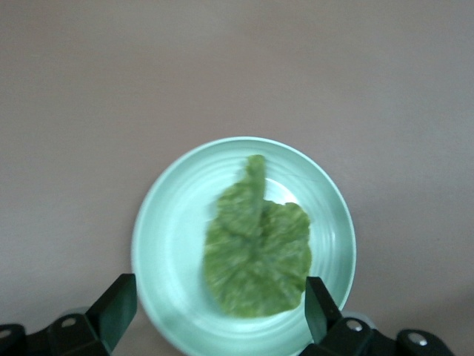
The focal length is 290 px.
The longest measurement of the lettuce near (257, 252) is around 145 mm.
To grasp the lettuce near (257, 252), the gripper must open about 95 mm.
The lettuce near (257, 252) lies at roughly 259 mm from the camera.
The distance of the mint green plate near (176, 211) from the lettuce near (257, 252) is about 82 mm.
